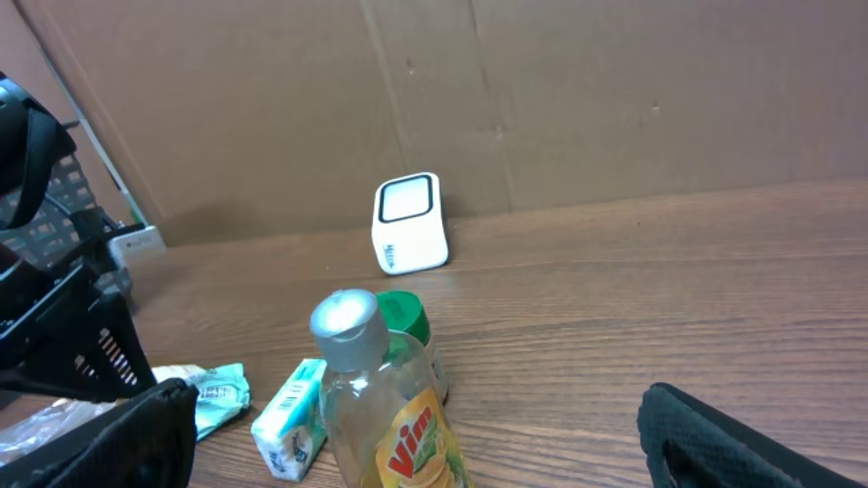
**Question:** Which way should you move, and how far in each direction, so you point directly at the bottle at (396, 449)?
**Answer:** Left: 0.016 m, down: 0.096 m

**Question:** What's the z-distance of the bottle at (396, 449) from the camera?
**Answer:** 0.198 m

